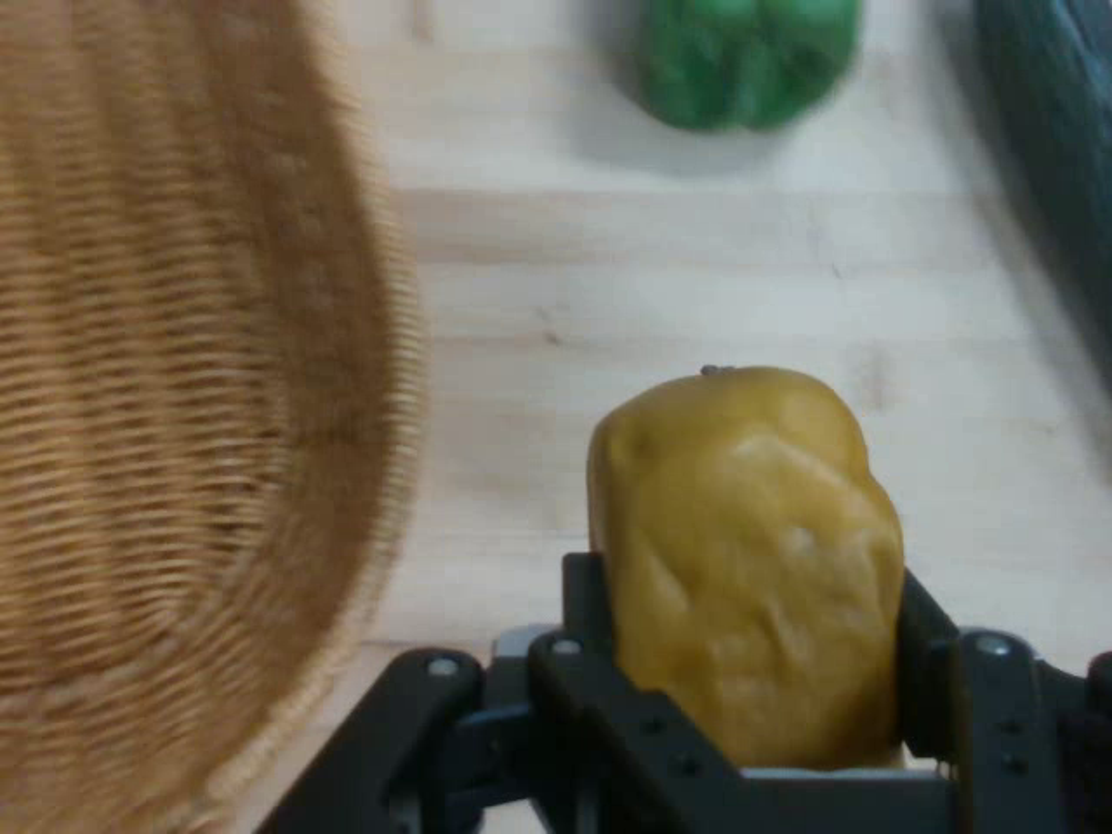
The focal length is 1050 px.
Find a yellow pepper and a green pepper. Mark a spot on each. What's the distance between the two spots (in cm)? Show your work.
Yellow pepper: at (747, 558), depth ≈ 14.7 cm
Green pepper: at (744, 59), depth ≈ 31.4 cm
Difference across the image ≈ 12.9 cm
Depth difference = 31.4 - 14.7 = 16.7 cm
Total distance = √(difference across the image² + depth difference²) = √(12.9² + 16.7²) = 21.1 cm
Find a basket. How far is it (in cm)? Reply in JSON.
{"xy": [174, 400], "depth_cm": 31.7}
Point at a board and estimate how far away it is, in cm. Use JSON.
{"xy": [608, 280], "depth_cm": 34.0}
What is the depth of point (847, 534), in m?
0.149
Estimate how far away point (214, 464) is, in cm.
31.5
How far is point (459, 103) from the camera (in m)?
0.348
